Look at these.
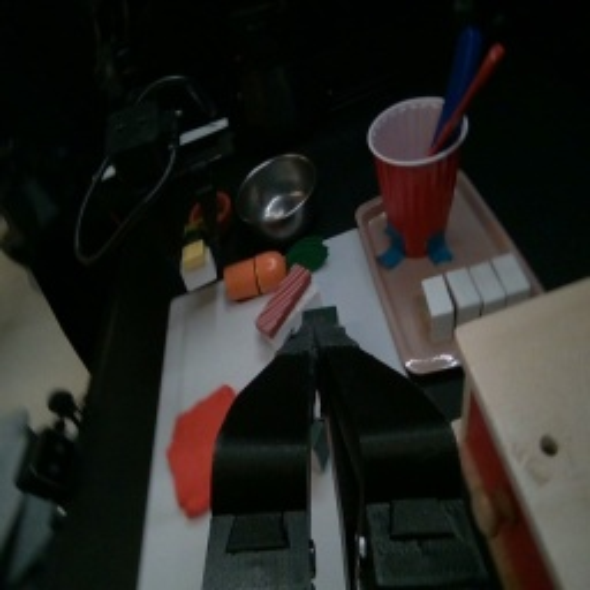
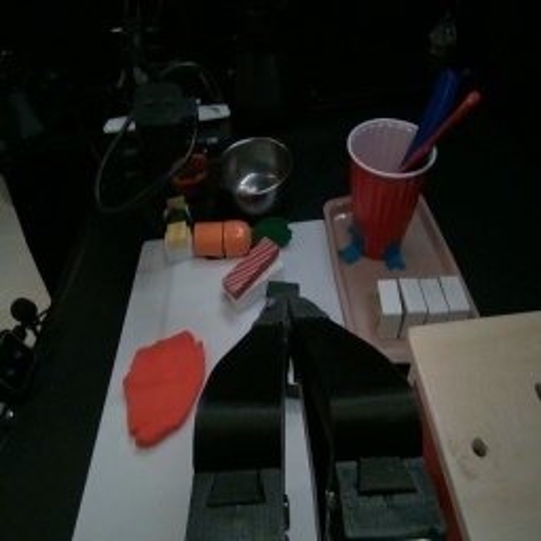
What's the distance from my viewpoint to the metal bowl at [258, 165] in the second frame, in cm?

Estimated at 54.0 cm.

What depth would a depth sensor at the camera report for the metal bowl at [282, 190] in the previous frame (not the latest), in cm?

I'd estimate 54.2 cm.

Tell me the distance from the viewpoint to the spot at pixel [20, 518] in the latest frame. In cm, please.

About 29.0 cm from the camera.

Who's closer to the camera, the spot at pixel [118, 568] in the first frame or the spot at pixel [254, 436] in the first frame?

Pretty sure it's the spot at pixel [254, 436] in the first frame.

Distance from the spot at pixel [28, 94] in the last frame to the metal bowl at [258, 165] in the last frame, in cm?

I'd say 47.9 cm.

